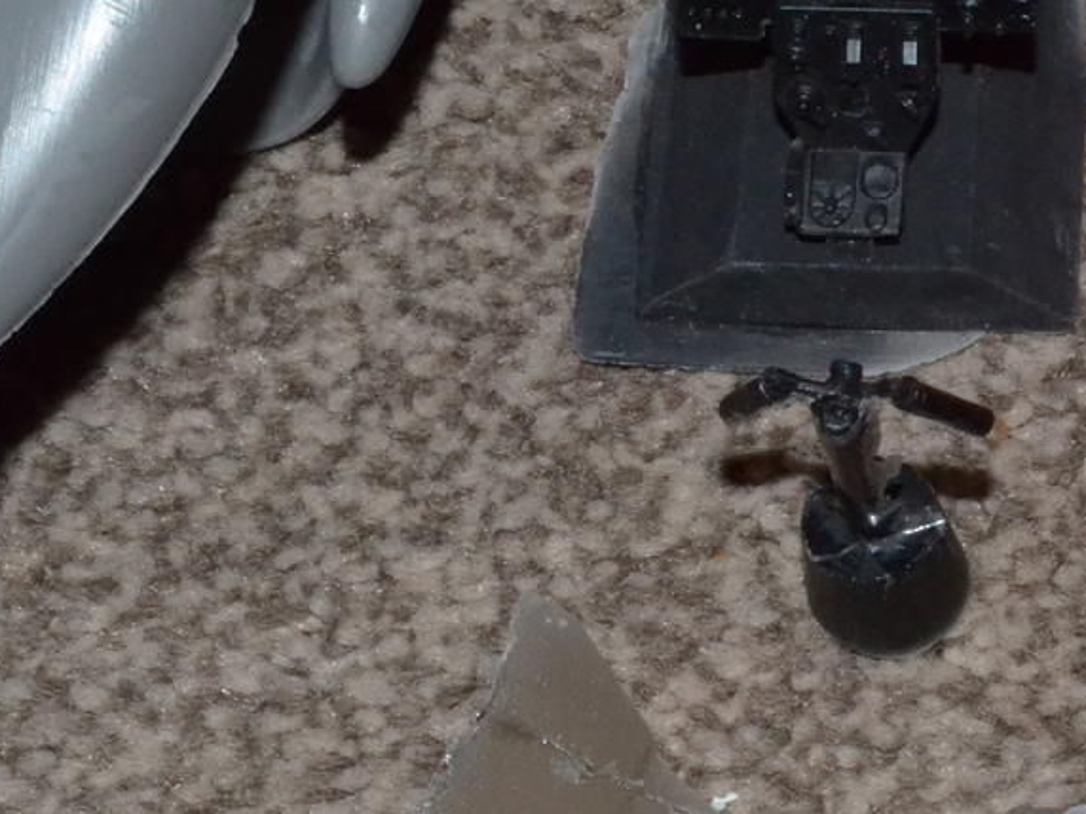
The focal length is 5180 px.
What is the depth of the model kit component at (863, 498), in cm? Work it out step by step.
Edges: (857, 363), (857, 653)
True size ≈ 2.5 cm
Apparent size = 653 - 363 = 290 px
Distance from the camera = focal length × true size / apparent size = 5180 × 2.5 / 290 = 44.7 cm
